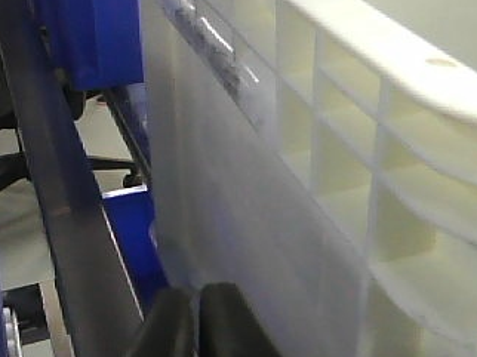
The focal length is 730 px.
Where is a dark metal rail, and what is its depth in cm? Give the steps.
Position in the image: (57, 231)
Edge pixels: (31, 181), (89, 165)
Size in the image = √((89 - 31)² + (181 - 165)²) = 60 px
Actual size ≈ 3.8 cm
Distance from the camera = focal length × actual size / size in the image = 730 × 3.8 / 60 = 46.2 cm
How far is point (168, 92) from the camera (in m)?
0.35
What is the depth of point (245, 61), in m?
0.22
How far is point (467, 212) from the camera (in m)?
0.14
